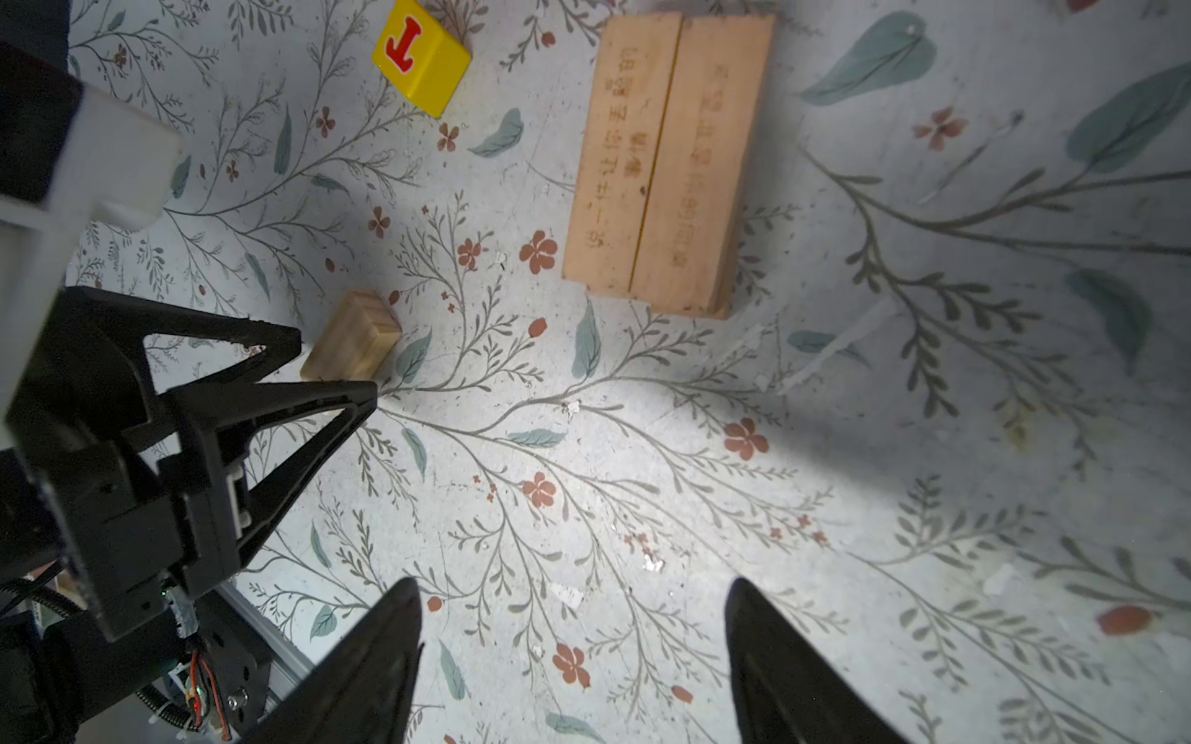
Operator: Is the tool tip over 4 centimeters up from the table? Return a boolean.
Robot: True
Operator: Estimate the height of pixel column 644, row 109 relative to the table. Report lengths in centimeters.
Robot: It's 2.9 centimeters up.
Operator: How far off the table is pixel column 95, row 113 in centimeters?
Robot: It's 10.6 centimeters up.
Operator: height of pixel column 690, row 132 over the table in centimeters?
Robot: Its height is 2.9 centimeters.
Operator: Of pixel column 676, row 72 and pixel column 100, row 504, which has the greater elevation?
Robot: It's pixel column 100, row 504.
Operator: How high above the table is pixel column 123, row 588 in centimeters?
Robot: It's 10.6 centimeters up.
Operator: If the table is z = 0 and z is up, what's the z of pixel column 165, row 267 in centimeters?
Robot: Its height is 0.0 centimeters.
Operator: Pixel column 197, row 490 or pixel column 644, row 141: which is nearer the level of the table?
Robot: Pixel column 644, row 141 is lower.
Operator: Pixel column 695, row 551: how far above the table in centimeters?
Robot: Its height is 0.0 centimeters.
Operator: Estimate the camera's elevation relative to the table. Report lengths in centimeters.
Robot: The camera is at 15.6 centimeters.
